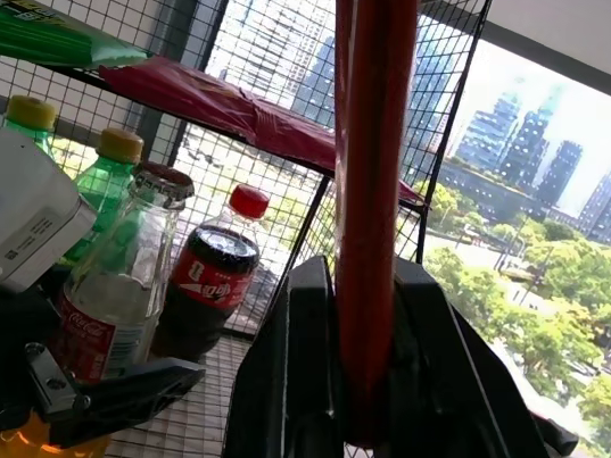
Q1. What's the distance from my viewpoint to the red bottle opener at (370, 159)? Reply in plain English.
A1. Close to 2.3 inches.

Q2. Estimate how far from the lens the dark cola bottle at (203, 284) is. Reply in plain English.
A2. 13.5 inches or so.

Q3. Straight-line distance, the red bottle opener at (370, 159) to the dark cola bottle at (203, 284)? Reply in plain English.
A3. Roughly 11.9 inches.

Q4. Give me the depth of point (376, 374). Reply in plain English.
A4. The depth is 2.5 inches.

